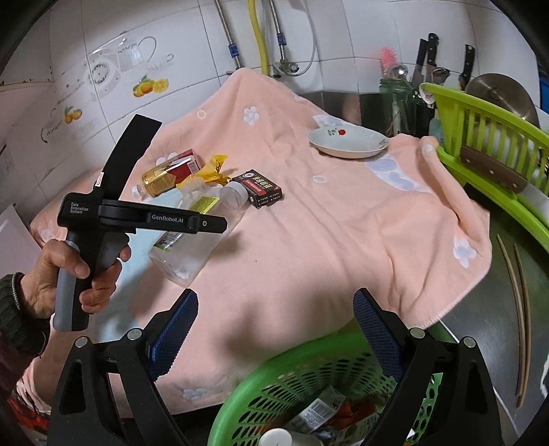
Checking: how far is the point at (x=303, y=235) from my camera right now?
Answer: 9.8 in
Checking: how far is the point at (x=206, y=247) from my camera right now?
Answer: 10.0 in
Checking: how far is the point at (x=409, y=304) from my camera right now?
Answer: 6.7 in
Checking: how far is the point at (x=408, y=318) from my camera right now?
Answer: 6.6 in
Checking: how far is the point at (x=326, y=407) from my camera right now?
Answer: 8.8 in
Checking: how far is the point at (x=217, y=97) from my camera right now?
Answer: 17.2 in
